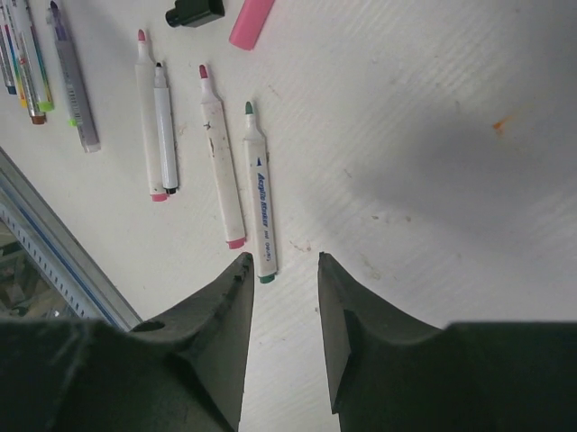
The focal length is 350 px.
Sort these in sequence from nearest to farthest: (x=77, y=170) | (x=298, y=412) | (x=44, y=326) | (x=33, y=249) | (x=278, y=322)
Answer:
(x=44, y=326) < (x=278, y=322) < (x=298, y=412) < (x=77, y=170) < (x=33, y=249)

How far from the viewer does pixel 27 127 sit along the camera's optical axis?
0.329m

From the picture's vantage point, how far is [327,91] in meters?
0.172

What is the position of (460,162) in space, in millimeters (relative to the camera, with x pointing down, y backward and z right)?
(-25, -153, 75)

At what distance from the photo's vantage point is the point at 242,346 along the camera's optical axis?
0.108 metres

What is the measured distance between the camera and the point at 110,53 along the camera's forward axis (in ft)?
0.785

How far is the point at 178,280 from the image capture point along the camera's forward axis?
0.957ft

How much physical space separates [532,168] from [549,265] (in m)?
0.043

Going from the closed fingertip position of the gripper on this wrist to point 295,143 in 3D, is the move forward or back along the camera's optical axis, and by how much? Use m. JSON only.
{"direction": "forward", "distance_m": 0.042}

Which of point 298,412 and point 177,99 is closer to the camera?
point 177,99

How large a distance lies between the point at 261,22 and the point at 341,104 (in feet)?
0.189

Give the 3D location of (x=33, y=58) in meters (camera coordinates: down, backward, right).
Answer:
(-0.127, -0.277, -0.204)

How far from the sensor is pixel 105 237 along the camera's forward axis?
1.071 feet

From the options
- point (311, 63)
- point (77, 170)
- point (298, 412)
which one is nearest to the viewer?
point (311, 63)

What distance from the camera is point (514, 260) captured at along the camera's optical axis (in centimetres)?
15.5

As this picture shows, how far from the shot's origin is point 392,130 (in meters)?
0.163

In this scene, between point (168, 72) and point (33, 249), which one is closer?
point (168, 72)

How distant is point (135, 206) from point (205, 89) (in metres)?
0.132

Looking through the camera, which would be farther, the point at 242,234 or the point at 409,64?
the point at 242,234

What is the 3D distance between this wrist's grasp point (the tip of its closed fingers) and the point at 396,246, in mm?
65

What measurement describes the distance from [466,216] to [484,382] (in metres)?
0.144

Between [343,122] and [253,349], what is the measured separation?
0.187 meters

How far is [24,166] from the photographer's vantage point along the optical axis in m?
0.360

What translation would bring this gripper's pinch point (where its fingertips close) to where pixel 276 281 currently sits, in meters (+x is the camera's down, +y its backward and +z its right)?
(0.024, -0.085, -0.008)

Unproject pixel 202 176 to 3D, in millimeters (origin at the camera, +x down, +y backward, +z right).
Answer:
(-28, -235, -59)

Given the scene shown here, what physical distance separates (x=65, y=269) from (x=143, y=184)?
211 millimetres

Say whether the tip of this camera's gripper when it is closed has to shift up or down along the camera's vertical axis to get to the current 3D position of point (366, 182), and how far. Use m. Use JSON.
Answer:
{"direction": "up", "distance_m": 0.036}
